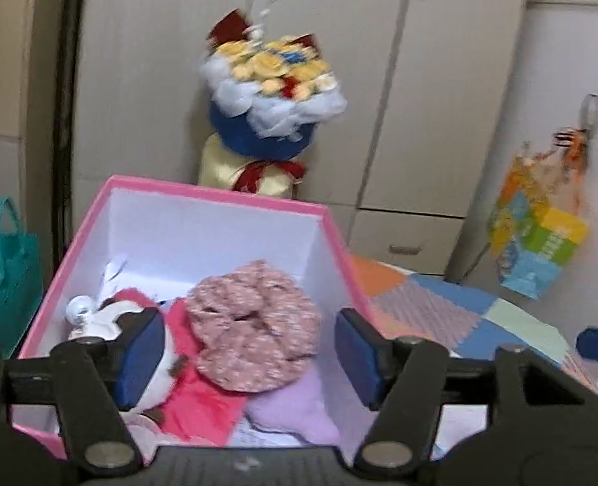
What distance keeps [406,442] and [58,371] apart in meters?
0.068

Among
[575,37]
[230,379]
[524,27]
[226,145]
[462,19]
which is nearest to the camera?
[230,379]

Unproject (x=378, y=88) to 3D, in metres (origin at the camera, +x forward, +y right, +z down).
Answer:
(1.050, 0.191, -0.354)

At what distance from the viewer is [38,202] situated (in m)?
1.146

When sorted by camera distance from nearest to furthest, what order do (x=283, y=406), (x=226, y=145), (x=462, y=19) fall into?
(x=283, y=406) → (x=226, y=145) → (x=462, y=19)

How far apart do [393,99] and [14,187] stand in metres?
0.993

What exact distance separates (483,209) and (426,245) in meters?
0.191

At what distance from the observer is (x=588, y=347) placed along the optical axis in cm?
21.8

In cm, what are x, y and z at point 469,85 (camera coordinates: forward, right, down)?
(109.4, 44.0, -38.8)

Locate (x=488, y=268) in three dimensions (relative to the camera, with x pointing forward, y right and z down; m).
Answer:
(1.191, 0.508, 0.074)

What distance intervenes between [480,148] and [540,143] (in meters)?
0.204

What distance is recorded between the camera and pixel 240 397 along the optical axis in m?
0.313

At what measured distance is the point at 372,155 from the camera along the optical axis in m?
1.132

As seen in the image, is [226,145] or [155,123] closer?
[226,145]

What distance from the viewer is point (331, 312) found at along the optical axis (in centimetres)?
38.2

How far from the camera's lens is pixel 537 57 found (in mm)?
1028

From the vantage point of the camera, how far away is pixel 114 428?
0.066 metres

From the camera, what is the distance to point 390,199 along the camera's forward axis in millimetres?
1202

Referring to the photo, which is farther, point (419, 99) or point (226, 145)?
point (419, 99)

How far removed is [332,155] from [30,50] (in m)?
0.780

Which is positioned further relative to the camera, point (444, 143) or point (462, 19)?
point (444, 143)

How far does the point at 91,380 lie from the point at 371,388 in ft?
0.210

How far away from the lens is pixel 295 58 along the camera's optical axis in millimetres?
784
